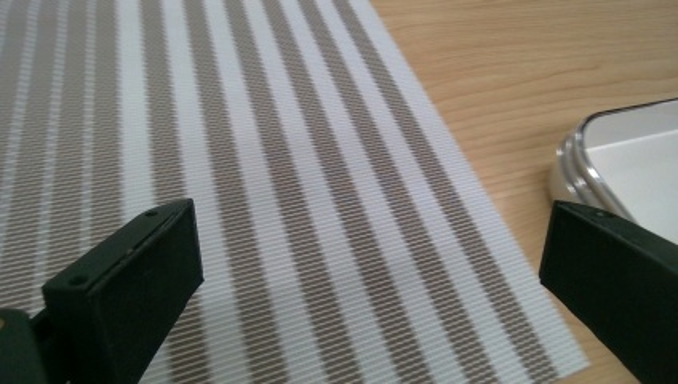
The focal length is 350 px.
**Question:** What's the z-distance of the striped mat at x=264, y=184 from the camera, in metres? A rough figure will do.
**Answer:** That's 0.14 m.

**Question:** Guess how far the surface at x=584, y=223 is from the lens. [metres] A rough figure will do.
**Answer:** That's 0.08 m.

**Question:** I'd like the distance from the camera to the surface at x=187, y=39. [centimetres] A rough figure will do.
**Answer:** Roughly 18 cm from the viewpoint.

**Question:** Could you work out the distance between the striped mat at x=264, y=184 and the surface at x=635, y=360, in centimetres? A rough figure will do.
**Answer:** Somewhere around 12 cm.

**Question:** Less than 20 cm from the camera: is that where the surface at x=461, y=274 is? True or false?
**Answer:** true

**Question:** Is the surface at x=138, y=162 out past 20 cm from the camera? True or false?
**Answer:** false

